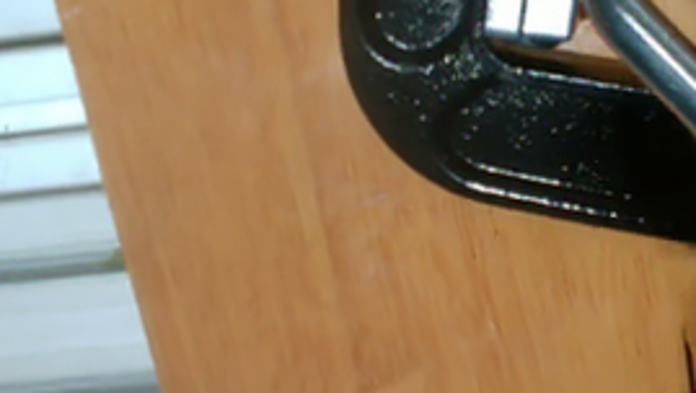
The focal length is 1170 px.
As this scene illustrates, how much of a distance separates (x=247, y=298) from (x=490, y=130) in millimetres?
100

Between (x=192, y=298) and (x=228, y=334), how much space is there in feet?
0.052

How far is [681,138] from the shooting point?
0.303 metres

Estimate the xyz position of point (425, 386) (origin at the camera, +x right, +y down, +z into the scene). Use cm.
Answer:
(2.4, 5.9, 36.6)

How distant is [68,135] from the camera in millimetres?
370

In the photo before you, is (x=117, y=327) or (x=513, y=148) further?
(x=117, y=327)

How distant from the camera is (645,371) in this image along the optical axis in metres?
0.346

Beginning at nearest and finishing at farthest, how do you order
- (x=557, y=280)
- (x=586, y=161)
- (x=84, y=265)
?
(x=586, y=161) → (x=557, y=280) → (x=84, y=265)

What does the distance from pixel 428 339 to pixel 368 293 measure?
0.076 feet

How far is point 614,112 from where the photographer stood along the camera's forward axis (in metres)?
0.305

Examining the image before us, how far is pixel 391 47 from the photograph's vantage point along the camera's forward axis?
0.315 metres

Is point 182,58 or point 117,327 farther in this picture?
point 117,327

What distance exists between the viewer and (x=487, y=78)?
311mm

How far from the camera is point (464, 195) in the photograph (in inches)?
13.00

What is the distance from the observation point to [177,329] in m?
0.380

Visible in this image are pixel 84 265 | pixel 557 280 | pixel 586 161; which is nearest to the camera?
pixel 586 161

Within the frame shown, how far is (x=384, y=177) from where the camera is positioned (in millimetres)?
345

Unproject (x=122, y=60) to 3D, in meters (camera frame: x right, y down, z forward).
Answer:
(-0.064, -0.040, 0.354)

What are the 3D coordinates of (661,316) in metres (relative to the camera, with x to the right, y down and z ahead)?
(0.092, 0.036, 0.339)

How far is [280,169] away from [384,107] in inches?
1.75

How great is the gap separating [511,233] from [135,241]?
116 millimetres

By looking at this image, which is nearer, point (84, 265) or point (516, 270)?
point (516, 270)

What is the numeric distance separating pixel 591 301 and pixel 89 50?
164 millimetres
